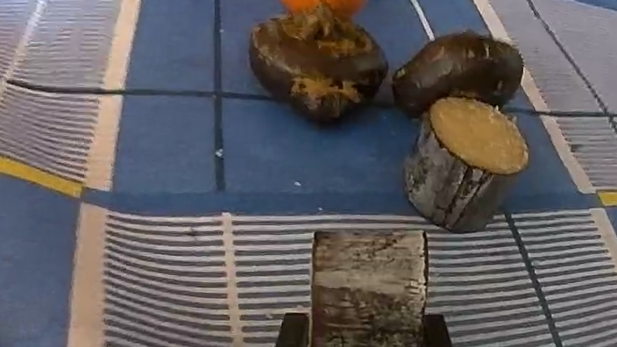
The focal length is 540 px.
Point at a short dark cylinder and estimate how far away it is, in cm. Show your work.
Position in the image: (370, 301)
Edges: (310, 302), (425, 304)
Size in pixels = sqrt((425 - 310)**2 + (304 - 302)**2) = 115 px
Real size ~ 2.3 cm
Depth = focal length * real size / size in pixels = 540 * 2.3 / 115 = 10.8 cm
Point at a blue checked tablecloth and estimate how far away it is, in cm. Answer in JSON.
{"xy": [15, 297], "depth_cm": 10.2}
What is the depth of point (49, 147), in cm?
14.2
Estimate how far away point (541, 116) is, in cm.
21.9
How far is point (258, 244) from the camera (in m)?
0.147
